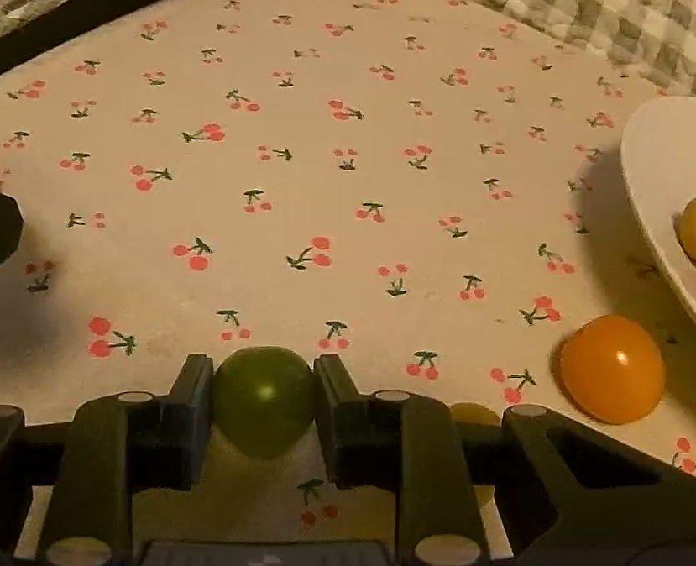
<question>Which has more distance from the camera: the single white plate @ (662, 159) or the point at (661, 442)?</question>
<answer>Between the point at (661, 442) and the single white plate @ (662, 159), the greater distance from the camera belongs to the single white plate @ (662, 159).</answer>
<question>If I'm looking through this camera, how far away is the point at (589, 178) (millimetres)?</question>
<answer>The distance between the lens and the point at (589, 178) is 279 millimetres.</answer>
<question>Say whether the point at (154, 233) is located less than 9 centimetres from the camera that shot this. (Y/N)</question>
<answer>N.</answer>
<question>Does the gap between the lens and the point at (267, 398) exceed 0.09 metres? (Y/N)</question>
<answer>Y.</answer>
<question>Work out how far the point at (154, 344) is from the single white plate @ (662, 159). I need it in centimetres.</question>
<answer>The distance of the point at (154, 344) from the single white plate @ (662, 159) is about 21.8 centimetres.</answer>
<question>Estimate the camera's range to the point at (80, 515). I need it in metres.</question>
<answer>The range from the camera to the point at (80, 515) is 0.062 metres.</answer>
